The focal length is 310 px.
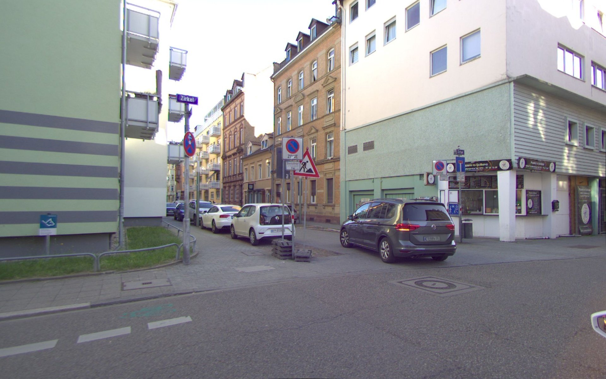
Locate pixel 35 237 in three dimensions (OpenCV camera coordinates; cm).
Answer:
(-655, 105, 754)

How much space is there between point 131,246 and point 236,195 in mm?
33946

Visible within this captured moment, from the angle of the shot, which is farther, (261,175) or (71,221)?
(261,175)

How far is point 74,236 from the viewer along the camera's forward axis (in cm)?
791

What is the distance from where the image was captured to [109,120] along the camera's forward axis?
322 inches

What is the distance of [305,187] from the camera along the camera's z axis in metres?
26.5

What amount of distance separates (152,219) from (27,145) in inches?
410

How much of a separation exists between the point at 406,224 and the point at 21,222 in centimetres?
896

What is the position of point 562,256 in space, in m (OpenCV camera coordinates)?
(7.19, 1.75, 8.68)

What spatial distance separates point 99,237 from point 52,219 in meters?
1.24

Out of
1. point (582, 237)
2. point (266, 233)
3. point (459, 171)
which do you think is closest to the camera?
point (266, 233)

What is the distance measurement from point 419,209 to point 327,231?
874 centimetres

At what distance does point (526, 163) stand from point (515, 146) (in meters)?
1.03

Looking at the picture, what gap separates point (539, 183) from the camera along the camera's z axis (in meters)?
14.7

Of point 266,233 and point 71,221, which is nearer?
point 71,221

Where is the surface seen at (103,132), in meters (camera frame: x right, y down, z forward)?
(-5.29, -1.48, 8.12)

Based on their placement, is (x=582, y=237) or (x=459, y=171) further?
(x=582, y=237)

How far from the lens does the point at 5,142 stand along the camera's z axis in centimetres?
717

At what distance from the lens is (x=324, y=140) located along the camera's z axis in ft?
79.4

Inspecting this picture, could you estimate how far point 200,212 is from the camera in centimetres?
2014

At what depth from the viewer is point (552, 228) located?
15284 mm

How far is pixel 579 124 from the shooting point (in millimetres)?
15587

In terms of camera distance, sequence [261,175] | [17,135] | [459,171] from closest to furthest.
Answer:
[17,135] < [459,171] < [261,175]
